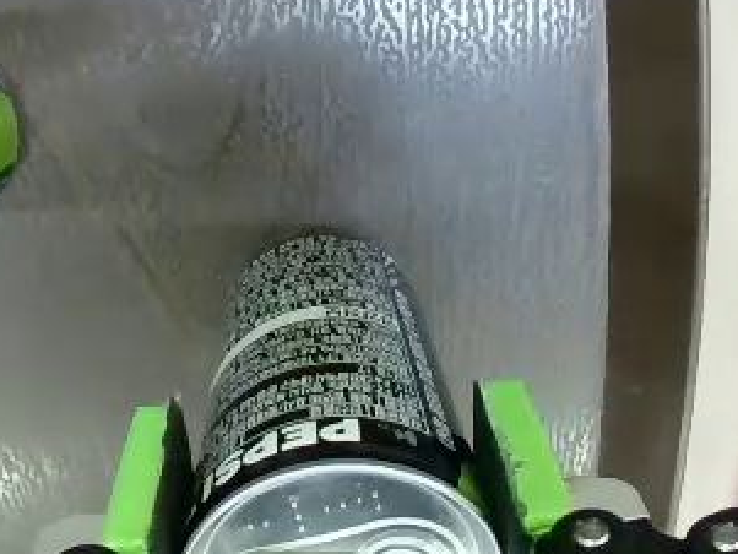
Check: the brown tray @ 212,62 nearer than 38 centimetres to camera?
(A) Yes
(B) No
(A) Yes
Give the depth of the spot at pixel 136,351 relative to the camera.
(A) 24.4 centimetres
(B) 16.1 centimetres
(A) 24.4 centimetres
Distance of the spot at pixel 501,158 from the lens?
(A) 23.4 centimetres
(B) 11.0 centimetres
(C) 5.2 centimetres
(A) 23.4 centimetres
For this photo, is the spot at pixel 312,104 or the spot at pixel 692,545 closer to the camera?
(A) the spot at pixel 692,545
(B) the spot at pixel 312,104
(A) the spot at pixel 692,545
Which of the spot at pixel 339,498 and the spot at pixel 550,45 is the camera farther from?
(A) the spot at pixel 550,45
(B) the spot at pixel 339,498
(A) the spot at pixel 550,45
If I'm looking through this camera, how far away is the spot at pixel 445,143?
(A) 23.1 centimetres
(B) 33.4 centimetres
(A) 23.1 centimetres
